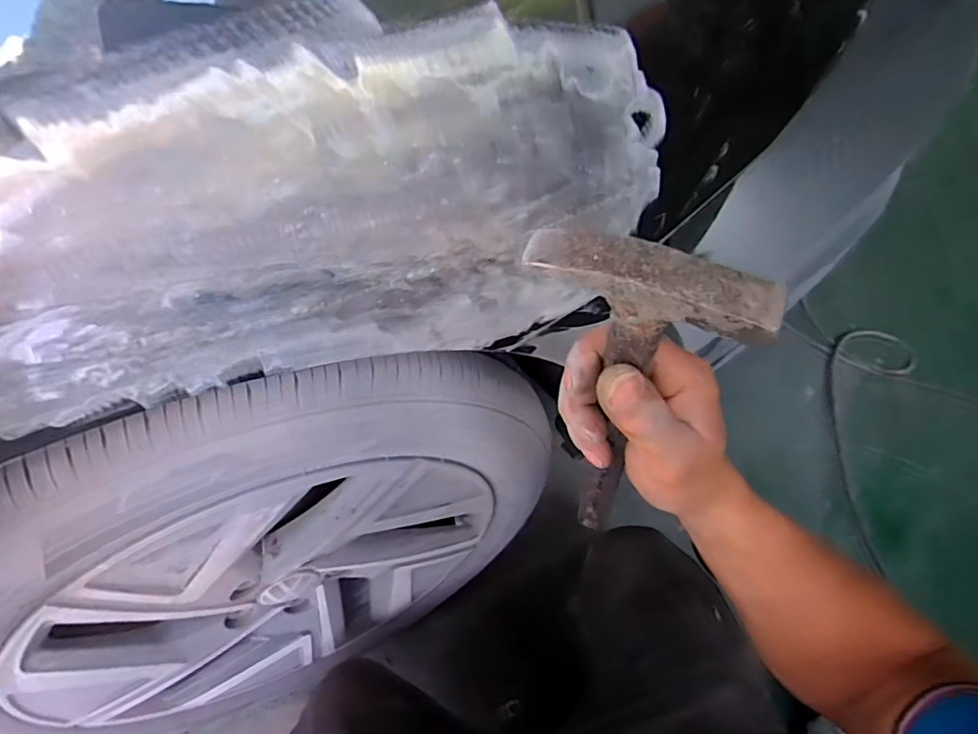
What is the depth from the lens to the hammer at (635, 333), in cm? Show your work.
Edge pixels: (597, 233), (597, 530)
True size parallel to the image plane ≈ 17.0 cm
Size in pixels = 530 − 233 = 297 px
Focal length ≈ 570 px
Depth = focal length × true size / size in pixels = 570 × 17.0 / 297 = 32.6 cm
